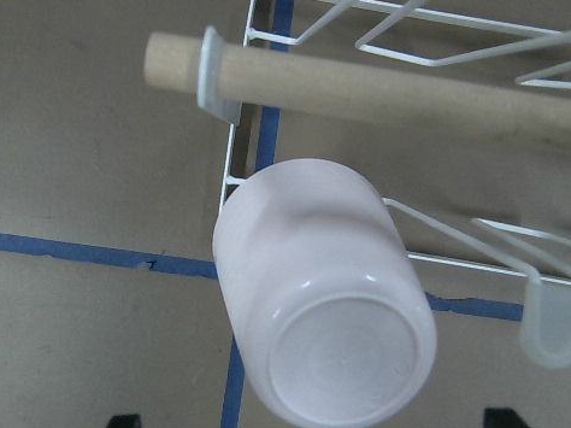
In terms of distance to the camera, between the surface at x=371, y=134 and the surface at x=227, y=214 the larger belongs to the surface at x=371, y=134.
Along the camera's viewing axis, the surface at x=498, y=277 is 12.6 inches out.
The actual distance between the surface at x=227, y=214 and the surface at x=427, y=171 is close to 5.5 inches.
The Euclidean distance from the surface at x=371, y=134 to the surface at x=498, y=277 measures 4.3 inches.
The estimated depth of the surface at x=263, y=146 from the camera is 12.2 inches.
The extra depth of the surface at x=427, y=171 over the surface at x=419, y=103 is 7.0 inches.
